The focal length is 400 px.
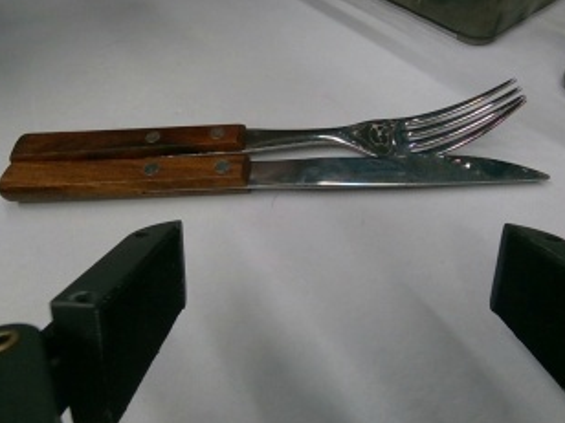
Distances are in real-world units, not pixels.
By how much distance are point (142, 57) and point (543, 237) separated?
207mm

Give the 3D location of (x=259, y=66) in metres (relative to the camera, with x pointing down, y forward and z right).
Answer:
(-0.071, 0.197, -0.011)

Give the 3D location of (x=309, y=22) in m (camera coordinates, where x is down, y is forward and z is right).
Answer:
(-0.102, 0.215, 0.015)

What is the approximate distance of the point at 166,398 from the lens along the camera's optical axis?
0.11 meters

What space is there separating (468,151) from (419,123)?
2.2cm

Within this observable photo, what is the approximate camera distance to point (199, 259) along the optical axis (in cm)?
13.6

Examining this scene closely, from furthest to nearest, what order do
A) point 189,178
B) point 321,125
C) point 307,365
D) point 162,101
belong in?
point 162,101
point 321,125
point 189,178
point 307,365

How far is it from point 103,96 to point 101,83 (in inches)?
0.45

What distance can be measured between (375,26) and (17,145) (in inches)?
6.92

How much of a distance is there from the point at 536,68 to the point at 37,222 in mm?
219

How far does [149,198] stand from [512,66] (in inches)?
6.58

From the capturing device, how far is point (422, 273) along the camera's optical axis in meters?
0.12

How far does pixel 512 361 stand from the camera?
0.340 ft

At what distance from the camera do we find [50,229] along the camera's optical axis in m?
0.15

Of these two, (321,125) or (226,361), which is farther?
(321,125)

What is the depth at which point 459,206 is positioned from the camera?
0.13 metres

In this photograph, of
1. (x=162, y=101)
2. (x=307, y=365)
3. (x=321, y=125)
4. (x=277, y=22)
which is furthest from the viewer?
(x=277, y=22)

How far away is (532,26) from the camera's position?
0.19m

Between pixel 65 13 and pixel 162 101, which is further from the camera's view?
pixel 65 13

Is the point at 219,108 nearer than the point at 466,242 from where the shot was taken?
No

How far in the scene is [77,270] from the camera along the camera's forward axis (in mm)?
140

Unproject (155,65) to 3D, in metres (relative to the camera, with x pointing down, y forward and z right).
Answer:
(-0.076, 0.209, -0.066)

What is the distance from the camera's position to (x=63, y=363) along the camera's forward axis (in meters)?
0.06
